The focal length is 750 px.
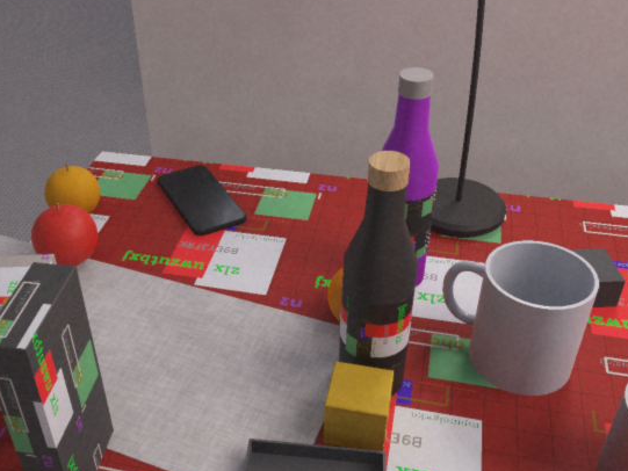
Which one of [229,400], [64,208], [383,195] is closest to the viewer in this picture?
[383,195]

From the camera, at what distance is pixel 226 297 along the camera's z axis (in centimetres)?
78.0

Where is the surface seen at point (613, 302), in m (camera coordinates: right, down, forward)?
(0.299, 0.067, 0.777)

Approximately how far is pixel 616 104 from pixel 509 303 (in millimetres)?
542

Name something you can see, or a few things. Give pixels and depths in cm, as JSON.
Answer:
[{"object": "box", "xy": [50, 385], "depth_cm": 49.8}, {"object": "bottle", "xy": [380, 274], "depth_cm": 58.9}, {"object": "block", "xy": [358, 406], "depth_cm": 60.3}, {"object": "phone", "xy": [201, 200], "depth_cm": 91.3}]

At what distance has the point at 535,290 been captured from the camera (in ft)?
2.375

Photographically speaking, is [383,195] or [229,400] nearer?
[383,195]

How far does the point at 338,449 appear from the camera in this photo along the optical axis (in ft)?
1.995

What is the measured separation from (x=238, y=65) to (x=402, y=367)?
24.34 inches

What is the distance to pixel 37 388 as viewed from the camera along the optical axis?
18.85 inches

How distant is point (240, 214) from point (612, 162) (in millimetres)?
562

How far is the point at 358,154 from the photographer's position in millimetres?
1176

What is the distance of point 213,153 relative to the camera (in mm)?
1224

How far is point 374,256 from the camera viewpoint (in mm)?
586

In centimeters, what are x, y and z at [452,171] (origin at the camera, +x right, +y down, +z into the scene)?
(21.0, -9.8, 116.4)

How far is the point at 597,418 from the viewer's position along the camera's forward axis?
666 mm

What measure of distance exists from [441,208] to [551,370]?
0.272m
